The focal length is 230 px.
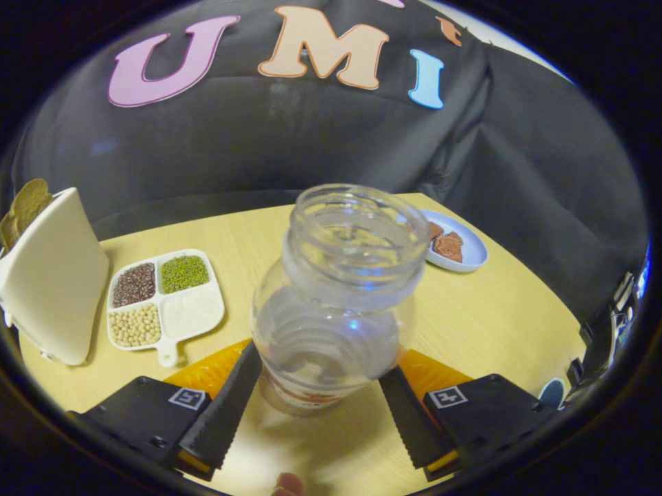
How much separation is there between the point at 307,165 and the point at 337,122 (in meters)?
0.156

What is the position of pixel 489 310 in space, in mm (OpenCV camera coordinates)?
(238, 103, 264)

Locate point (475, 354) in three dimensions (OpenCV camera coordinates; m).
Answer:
(0.173, 0.141, 0.197)

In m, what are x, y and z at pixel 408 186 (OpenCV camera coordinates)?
(0.268, -0.245, 0.722)

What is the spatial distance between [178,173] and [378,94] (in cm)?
56.9

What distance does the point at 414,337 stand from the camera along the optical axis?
21.8cm

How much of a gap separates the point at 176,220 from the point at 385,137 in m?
0.623

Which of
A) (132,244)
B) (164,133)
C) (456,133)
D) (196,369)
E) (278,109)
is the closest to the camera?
(196,369)

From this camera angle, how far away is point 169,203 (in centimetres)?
41.5

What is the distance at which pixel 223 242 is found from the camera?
29.5cm

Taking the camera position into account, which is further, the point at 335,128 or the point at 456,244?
the point at 335,128

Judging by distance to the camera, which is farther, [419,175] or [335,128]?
[419,175]

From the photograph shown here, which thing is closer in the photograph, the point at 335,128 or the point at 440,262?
the point at 440,262

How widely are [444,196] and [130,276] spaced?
97.8cm

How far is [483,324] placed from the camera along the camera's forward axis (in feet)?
0.783

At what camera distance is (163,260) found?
221 millimetres

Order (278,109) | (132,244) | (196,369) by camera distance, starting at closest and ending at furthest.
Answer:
(196,369)
(132,244)
(278,109)

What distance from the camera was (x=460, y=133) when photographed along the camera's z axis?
69.8 cm

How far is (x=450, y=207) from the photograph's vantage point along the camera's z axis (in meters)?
0.874

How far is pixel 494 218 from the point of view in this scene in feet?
2.649

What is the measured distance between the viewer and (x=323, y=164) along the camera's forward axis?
0.549 metres

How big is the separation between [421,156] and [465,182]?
0.330m

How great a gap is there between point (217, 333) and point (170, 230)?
0.226m
